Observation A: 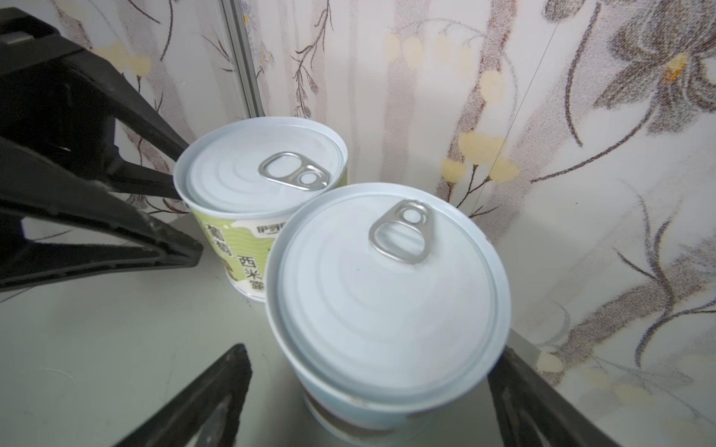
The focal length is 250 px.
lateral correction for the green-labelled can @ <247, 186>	Left: 0.050 meters.
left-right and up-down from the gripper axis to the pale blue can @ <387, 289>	Right: 0.007 meters, then up: 0.033 meters.
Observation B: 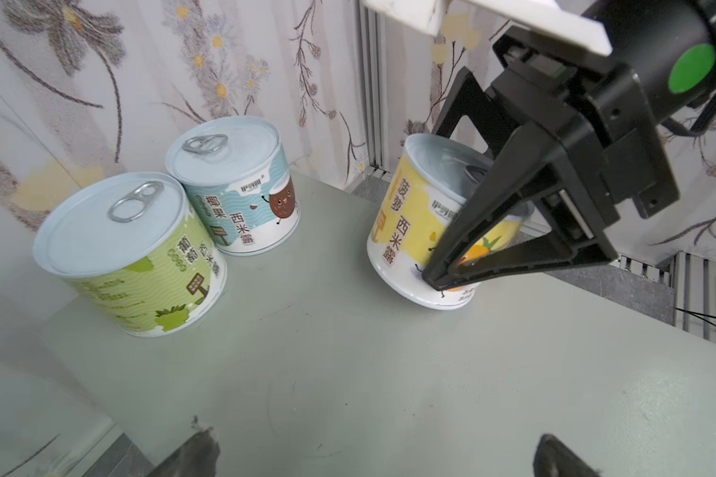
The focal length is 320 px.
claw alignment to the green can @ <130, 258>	Left: 0.119 meters, then up: 0.019 meters.
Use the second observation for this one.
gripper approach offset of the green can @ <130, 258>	0.083 meters.
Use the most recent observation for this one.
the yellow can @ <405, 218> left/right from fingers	Right: 0.018 meters.
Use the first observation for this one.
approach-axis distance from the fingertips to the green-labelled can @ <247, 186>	0.041 meters.
